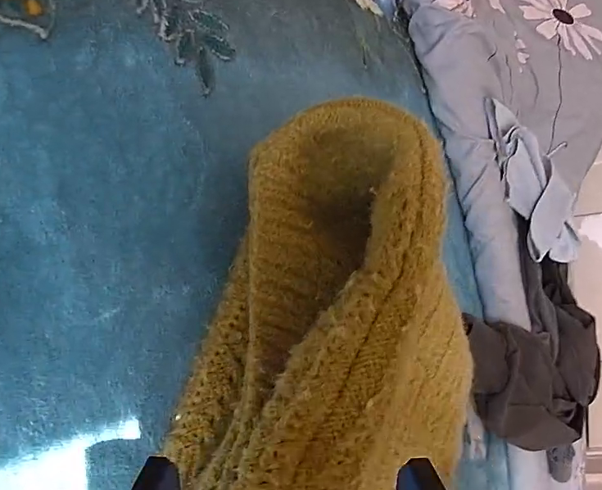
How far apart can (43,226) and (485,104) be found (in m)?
0.56

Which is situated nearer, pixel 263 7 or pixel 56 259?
pixel 56 259

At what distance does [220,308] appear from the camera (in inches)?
8.27

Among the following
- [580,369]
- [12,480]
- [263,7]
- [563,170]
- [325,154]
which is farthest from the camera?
[563,170]

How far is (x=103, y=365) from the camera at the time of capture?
160 mm

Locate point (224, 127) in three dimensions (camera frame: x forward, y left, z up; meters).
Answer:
(0.245, 0.037, 0.059)

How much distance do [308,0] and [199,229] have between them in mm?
249

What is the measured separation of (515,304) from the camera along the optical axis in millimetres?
588

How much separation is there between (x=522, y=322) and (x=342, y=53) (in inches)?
15.71

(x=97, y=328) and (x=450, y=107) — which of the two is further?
(x=450, y=107)

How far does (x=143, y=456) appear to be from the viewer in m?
0.16

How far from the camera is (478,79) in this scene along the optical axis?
0.57 metres

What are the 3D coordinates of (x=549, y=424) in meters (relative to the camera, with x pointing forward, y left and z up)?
(0.580, -0.336, -0.224)

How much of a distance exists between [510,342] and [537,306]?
0.486ft

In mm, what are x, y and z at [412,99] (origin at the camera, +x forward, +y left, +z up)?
(524, -120, 160)

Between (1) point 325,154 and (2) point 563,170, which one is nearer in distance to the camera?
(1) point 325,154

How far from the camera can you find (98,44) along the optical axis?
18.5 cm

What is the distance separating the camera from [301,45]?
339 mm

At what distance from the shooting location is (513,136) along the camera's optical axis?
594 mm

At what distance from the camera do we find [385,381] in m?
0.15

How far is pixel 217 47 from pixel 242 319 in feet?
0.49

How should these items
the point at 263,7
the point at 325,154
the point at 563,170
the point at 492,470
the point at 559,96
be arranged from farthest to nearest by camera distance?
the point at 563,170
the point at 559,96
the point at 492,470
the point at 263,7
the point at 325,154

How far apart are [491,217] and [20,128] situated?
1.733 ft
